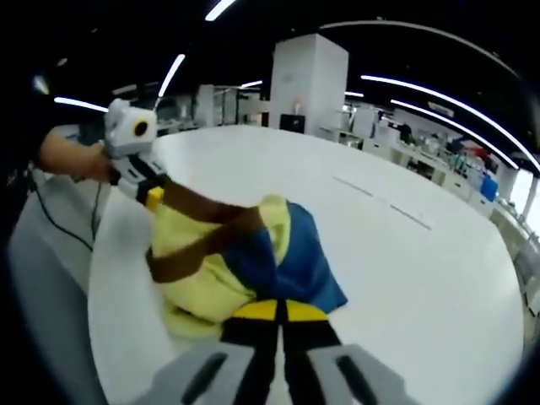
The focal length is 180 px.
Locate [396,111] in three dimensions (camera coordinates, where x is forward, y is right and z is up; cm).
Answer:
(454.4, 433.8, 395.1)

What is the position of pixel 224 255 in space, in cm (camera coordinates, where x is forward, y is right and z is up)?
(13.6, -4.2, -2.9)

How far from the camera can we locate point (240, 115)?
5.39 meters

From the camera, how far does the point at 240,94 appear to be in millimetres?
5007

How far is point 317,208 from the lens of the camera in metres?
0.31

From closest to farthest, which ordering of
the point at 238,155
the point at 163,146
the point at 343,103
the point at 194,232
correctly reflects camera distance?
the point at 194,232
the point at 238,155
the point at 163,146
the point at 343,103

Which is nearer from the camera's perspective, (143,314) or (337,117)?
(143,314)

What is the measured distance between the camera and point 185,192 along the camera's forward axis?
0.11 metres

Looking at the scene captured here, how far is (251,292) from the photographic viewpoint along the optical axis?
0.435 ft

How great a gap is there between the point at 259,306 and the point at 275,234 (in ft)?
0.26

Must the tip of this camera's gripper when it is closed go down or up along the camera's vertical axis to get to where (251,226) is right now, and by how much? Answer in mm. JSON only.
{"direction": "up", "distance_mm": 50}

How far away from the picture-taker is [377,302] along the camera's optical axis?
15.8 cm

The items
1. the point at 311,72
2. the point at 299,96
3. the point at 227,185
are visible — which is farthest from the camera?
the point at 299,96

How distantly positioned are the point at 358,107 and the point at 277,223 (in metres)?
2.51

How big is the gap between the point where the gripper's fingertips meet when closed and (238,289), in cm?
4.3

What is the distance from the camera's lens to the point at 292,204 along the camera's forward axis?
0.700ft

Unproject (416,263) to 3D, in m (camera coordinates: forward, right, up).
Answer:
(0.206, 0.212, -0.068)

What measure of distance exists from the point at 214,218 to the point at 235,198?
0.655ft

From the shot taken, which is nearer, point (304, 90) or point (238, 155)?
point (238, 155)

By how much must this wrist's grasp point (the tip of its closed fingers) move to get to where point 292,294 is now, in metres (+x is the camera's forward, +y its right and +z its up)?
(0.004, 0.000, -0.004)

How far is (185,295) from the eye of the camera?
108mm

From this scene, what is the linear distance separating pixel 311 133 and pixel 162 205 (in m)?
2.87

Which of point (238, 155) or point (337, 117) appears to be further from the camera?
point (337, 117)

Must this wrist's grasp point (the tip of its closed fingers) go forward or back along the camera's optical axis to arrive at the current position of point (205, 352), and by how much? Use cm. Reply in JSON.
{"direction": "back", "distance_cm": 7.7}

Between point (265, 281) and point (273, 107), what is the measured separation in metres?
3.37

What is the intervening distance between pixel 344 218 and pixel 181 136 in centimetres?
141.1

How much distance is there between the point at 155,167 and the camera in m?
0.21
